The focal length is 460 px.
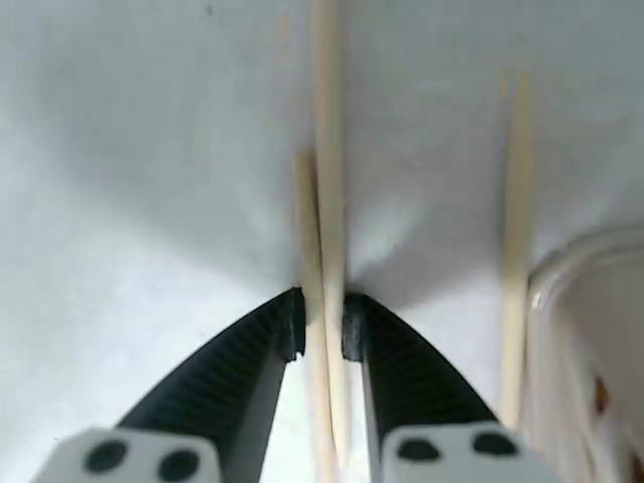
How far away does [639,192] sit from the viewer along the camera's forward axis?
12.2 cm

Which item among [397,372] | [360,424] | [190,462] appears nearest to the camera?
[190,462]

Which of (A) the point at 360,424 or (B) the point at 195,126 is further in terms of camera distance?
(A) the point at 360,424

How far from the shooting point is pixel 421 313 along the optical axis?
0.146 metres

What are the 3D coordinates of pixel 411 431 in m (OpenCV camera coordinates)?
(0.016, 0.034, 0.079)

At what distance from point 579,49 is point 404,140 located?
0.149ft

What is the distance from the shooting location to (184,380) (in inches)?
3.78

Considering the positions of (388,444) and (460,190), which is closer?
(388,444)

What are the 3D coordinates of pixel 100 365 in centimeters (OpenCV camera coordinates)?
(-7.9, 4.8, 16.7)

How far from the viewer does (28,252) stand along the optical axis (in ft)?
0.480

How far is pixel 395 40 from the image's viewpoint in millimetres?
112

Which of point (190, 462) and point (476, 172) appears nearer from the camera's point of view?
point (190, 462)

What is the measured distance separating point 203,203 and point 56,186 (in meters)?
0.044

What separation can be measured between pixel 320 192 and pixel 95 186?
66 millimetres

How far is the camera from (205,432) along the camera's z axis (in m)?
0.083

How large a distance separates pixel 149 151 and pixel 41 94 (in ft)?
0.102

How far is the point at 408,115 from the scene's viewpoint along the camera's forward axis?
119 millimetres

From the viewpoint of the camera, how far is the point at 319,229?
0.447 feet

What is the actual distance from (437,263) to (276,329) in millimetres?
54

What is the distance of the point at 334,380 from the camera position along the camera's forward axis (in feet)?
0.487

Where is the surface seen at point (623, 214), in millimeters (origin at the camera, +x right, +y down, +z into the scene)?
(84, -5, 125)

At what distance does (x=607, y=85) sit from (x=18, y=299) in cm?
18.7

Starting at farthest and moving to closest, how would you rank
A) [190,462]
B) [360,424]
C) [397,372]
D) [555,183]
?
[360,424]
[555,183]
[397,372]
[190,462]
